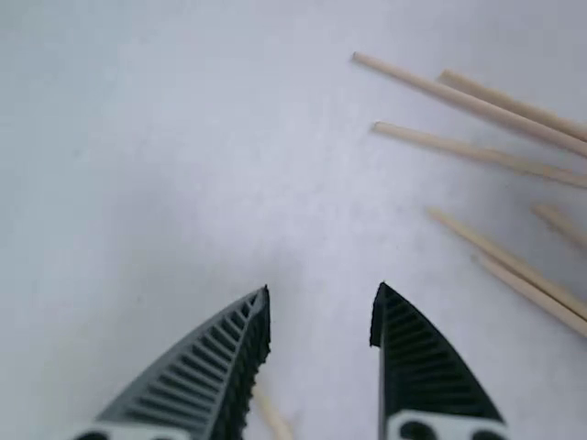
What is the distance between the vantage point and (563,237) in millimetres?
192

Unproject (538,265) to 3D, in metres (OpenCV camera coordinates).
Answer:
(0.111, 0.021, 0.189)

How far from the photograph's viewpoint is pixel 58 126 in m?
0.268

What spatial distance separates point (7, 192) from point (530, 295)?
0.950 feet

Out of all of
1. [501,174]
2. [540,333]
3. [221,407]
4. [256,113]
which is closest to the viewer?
[221,407]

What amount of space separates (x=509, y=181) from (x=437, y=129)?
4.6 centimetres

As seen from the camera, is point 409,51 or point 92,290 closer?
point 92,290

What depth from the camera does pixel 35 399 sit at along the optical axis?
0.196 meters

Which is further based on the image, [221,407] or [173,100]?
[173,100]

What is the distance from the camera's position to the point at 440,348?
101 mm

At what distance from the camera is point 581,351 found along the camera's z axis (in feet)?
0.564

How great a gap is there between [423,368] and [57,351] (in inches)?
7.27

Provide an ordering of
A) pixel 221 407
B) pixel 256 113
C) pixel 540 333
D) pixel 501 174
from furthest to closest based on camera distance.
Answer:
1. pixel 256 113
2. pixel 501 174
3. pixel 540 333
4. pixel 221 407

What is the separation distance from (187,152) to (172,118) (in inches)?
1.15

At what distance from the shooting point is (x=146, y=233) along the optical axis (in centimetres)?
22.5

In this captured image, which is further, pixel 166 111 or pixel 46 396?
pixel 166 111

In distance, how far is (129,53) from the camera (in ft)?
0.941

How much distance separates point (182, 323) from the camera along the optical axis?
201 mm

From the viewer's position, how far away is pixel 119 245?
0.224m

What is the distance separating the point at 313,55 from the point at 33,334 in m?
0.223

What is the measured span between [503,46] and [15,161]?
0.305 m

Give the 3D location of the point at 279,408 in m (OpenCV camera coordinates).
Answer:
(-0.006, 0.082, 0.179)

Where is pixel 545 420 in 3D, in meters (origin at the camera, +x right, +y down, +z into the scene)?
(0.100, 0.080, 0.164)
